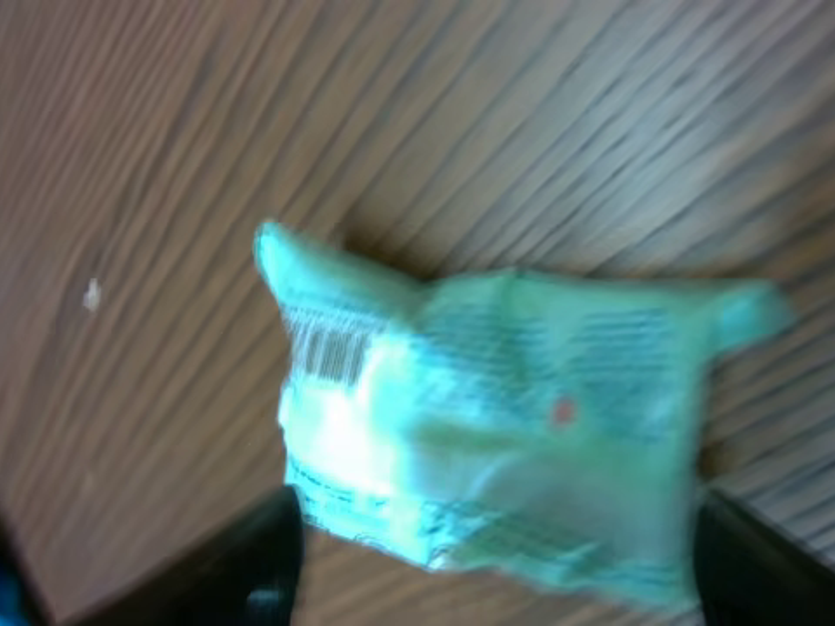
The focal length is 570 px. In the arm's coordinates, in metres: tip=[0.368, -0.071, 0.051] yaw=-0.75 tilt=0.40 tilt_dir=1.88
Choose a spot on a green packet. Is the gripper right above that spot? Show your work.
Green packet: pixel (494, 390)
Where the gripper would land: (548, 435)
Offset right in the image ≈ -0.012 m
Offset up in the image ≈ 0.010 m
Image right, in the arm's axes = (cos(yaw), sin(yaw)) = (cos(-0.75), sin(-0.75)) = (0.732, -0.682)
Image up, in the arm's axes = (-sin(yaw), cos(yaw)) = (0.682, 0.732)
Move = offset right · image right + offset up · image up = -0.012 · (0.732, -0.682) + 0.010 · (0.682, 0.732) = (-0.002, 0.016) m
Target = tip + move = (0.368, -0.071) + (-0.002, 0.016) = (0.366, -0.055) m
Distance to move = √((-0.002)² + 0.016²) = 0.016 m
Lined up (within 0.02 m)? 0.016 < 0.02, so yes
